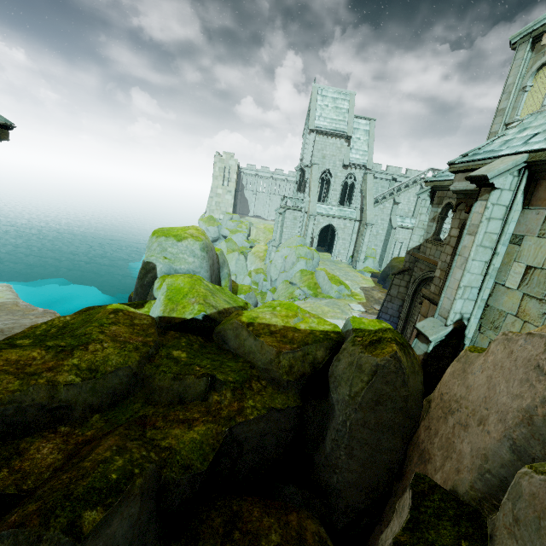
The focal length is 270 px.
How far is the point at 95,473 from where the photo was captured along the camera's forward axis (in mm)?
2939

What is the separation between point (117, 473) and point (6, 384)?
2071 millimetres

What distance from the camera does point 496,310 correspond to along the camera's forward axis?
22.4ft

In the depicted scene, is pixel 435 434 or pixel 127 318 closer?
pixel 435 434

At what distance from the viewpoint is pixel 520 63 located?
10602 mm

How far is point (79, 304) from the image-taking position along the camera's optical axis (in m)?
31.7

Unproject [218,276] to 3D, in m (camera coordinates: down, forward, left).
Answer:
(0.17, 11.90, 2.36)

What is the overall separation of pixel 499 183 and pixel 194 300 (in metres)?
7.70

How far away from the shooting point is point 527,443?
2.59 meters

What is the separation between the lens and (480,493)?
2.86 meters

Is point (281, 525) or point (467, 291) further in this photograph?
point (467, 291)

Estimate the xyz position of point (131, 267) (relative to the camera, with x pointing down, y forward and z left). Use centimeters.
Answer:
(-113, 5588, 2890)

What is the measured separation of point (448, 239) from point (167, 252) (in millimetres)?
9533

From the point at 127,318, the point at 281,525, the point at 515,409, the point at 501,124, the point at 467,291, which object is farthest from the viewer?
the point at 501,124

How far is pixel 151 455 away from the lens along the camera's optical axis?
3.46m

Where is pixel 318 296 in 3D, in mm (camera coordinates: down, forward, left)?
(1940, 22578, -3775)

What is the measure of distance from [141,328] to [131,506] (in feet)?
10.3

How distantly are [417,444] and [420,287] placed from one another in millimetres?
10783

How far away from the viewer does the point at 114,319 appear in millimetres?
5473

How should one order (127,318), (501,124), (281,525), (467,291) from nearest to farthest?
1. (281,525)
2. (127,318)
3. (467,291)
4. (501,124)

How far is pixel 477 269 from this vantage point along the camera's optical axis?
699 cm

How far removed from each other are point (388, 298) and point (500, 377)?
12499 mm

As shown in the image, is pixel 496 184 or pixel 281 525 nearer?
pixel 281 525
